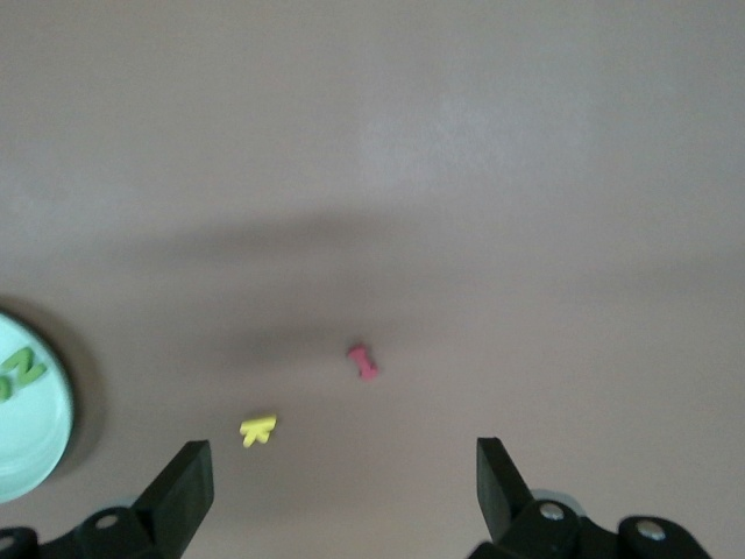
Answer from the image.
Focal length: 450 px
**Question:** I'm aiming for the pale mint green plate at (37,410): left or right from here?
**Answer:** Left

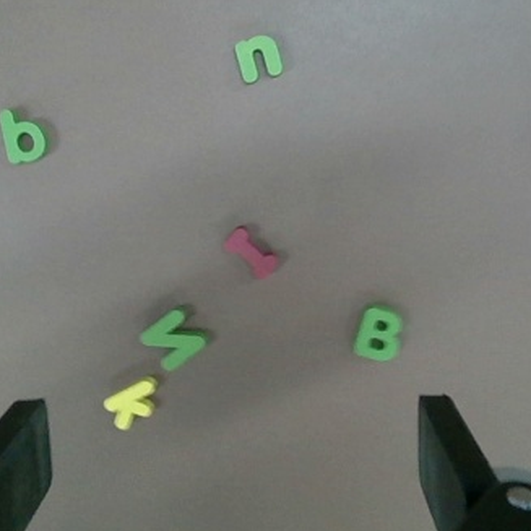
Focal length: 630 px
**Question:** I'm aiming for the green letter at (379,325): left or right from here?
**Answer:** Right

